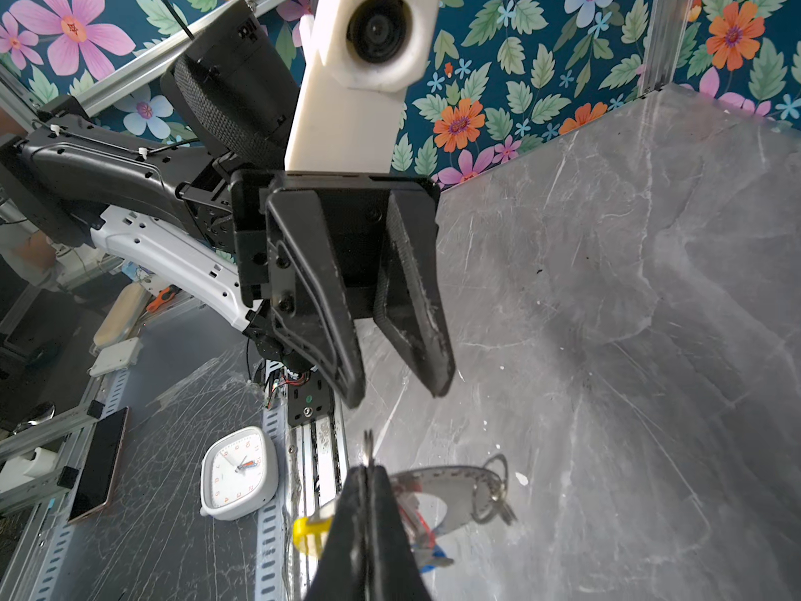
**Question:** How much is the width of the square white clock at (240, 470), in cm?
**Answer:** Around 10.4 cm.

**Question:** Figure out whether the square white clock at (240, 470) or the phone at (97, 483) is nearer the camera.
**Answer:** The square white clock.

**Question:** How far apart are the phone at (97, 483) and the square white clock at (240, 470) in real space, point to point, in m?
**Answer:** Around 0.310 m.

